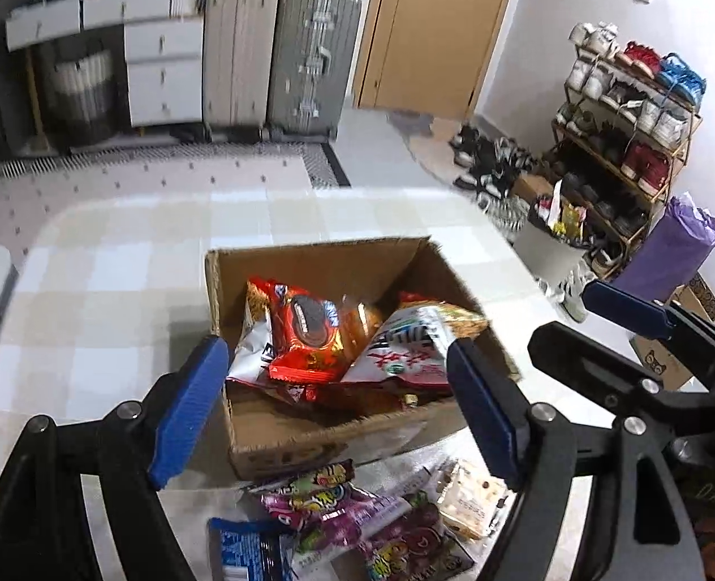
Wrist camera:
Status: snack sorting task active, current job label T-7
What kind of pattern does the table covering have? Pale checks
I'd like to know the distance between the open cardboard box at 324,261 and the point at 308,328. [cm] Approximately 7.7 centimetres.
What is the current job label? The current job label is T-7.
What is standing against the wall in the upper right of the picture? A rack full of shoes
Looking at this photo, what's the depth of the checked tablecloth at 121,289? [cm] Approximately 36.4 centimetres.
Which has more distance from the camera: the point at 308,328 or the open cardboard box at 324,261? The open cardboard box.
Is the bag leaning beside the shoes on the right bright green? No, it's purple
